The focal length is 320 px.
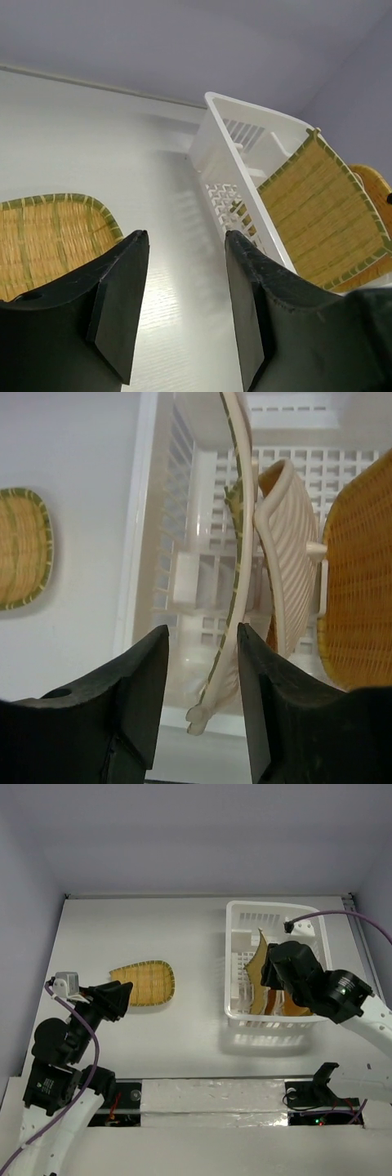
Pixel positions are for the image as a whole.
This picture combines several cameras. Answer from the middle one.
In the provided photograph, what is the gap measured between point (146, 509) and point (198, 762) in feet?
0.997

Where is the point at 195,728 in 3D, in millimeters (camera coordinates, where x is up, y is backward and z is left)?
(-76, -174, 0)

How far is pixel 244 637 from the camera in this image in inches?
4.90

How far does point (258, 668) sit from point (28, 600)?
0.414 meters

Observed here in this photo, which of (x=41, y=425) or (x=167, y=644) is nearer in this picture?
(x=167, y=644)

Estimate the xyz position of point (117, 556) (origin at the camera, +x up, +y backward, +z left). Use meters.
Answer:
(0.042, -0.442, 0.106)

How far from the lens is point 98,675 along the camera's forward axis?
9.0 cm

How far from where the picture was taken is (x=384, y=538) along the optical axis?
0.258m

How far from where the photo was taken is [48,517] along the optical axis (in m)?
0.429

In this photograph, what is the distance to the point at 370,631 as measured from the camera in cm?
26.8

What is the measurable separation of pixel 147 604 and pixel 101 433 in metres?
0.304

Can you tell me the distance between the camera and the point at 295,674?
0.281 ft

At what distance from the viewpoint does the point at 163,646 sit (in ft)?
0.435

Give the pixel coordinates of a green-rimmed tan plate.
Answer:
(235, 513)

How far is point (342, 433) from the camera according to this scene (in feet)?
1.196

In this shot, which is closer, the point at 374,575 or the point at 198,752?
the point at 374,575

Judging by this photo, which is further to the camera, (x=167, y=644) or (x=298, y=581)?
(x=298, y=581)

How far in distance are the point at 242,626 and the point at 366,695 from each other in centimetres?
10.6
